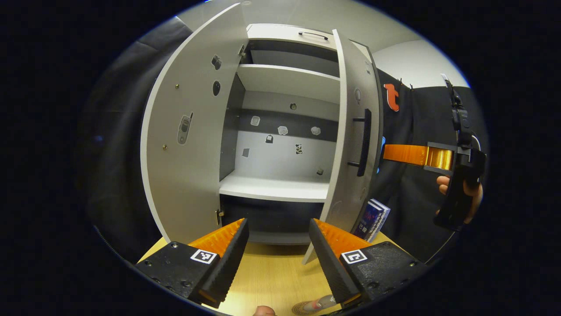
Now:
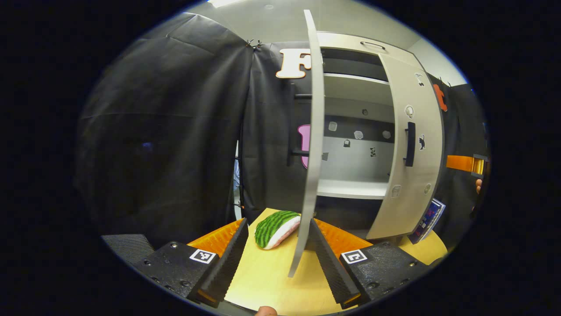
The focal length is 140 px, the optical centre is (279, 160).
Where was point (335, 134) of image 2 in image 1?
[258, 129]
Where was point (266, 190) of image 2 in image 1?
hidden
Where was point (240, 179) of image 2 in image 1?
hidden
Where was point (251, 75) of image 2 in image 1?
hidden
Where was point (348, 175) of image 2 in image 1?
[270, 173]
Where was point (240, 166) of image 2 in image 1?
hidden
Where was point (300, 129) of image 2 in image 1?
hidden
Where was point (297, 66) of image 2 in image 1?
hidden
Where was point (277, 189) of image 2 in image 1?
hidden
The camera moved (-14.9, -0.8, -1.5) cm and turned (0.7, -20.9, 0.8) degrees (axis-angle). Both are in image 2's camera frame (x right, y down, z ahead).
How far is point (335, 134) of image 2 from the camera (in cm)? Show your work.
Match in image 1: (258, 129)
Lens distortion: too large to triangulate
Depth by eye: about 61.6 cm
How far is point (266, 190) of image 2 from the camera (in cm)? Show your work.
Match in image 1: hidden, so can't triangulate
Depth by eye: about 82.5 cm
